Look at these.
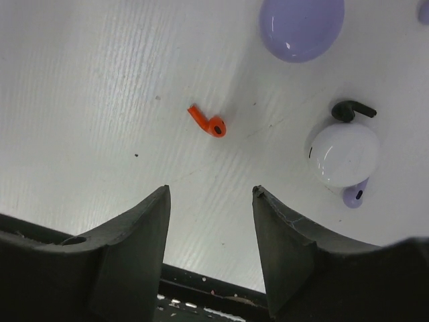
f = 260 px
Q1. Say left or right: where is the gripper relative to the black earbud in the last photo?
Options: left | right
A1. left

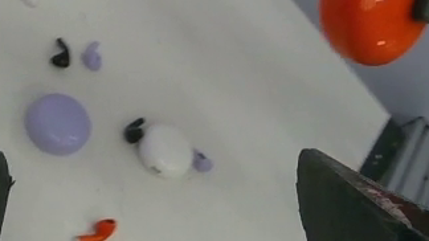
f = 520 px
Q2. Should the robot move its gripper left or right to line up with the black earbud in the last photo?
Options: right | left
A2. left

